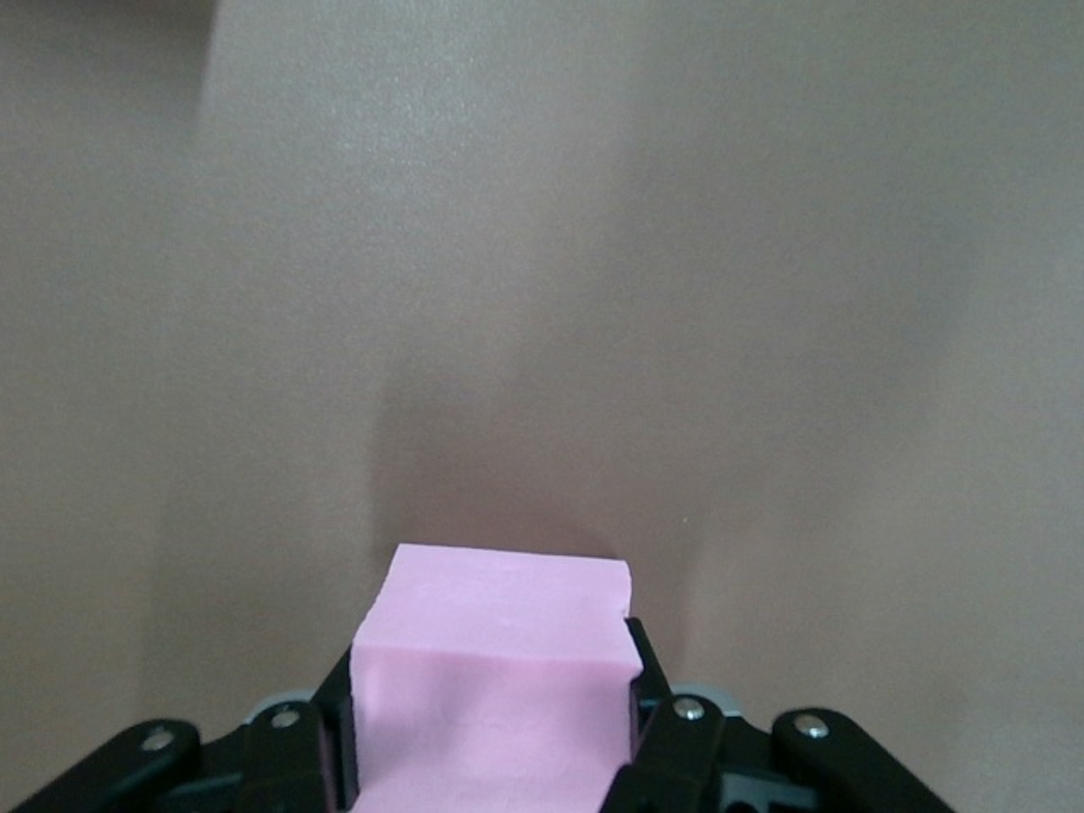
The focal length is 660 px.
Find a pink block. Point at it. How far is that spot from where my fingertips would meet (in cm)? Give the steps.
Where the fingertips would meet: pixel (502, 647), depth ≈ 16.4 cm
Pink block: pixel (495, 661), depth ≈ 12.3 cm
Forward = object depth - fingertip depth = 12.3 - 16.4 = -4.1 cm
Right of the fingertips ≈ 0.1 cm
Down from the fingertips ≈ -1.2 cm
Straight-line distance = √(forward² + right² + down²) = √((-4.1)² + 0.1² + (-1.2)²) = 4.3 cm
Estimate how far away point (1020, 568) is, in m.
0.189
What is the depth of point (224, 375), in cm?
17.2
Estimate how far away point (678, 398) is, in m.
0.179
